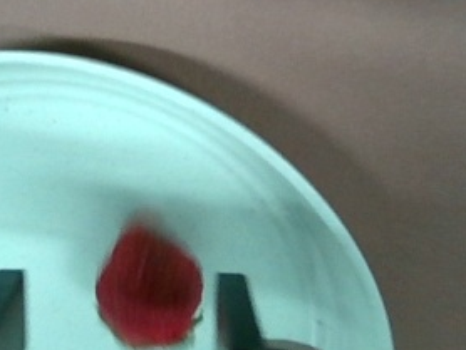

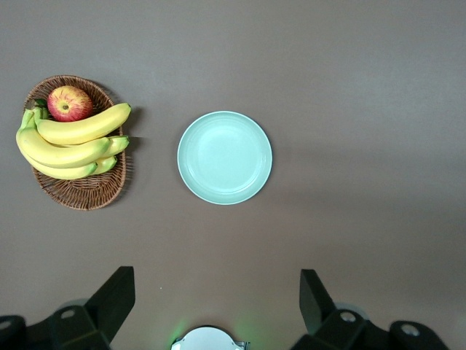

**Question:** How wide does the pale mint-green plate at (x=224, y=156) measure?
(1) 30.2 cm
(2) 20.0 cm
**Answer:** (2) 20.0 cm

